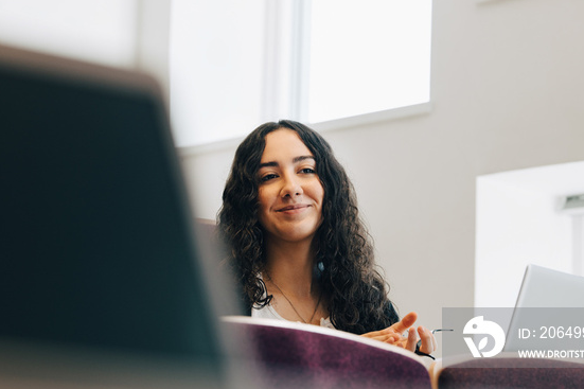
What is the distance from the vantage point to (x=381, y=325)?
275cm

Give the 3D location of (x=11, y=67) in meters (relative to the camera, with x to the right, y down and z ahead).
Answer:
(-0.11, -0.05, 0.35)

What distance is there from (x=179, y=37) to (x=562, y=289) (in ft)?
11.1

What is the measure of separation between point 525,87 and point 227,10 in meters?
1.95

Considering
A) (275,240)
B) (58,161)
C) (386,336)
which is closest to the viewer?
(58,161)

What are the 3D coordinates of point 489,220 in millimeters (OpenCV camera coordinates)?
(801, 108, 3799)

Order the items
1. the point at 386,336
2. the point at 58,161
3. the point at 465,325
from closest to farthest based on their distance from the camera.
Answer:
the point at 58,161 < the point at 386,336 < the point at 465,325

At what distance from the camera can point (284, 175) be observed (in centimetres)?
276

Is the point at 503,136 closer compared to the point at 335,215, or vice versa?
the point at 335,215

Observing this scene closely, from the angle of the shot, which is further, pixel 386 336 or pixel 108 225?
pixel 386 336

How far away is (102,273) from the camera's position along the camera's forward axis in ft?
1.22

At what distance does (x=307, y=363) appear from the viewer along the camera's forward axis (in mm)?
1099

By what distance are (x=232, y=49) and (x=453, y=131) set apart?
1584 millimetres

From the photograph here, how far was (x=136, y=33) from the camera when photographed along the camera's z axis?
207 inches

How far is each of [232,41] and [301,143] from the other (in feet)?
7.59

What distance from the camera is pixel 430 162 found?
154 inches

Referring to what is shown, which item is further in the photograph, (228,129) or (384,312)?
(228,129)

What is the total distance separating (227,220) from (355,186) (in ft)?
4.92

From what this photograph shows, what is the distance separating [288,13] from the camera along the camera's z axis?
5.00m

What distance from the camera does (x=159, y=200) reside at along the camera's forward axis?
38 centimetres

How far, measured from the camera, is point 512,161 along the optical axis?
12.0ft

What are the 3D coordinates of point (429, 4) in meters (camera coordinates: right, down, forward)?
(0.66, -0.90, 4.44)

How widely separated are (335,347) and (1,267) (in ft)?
2.59
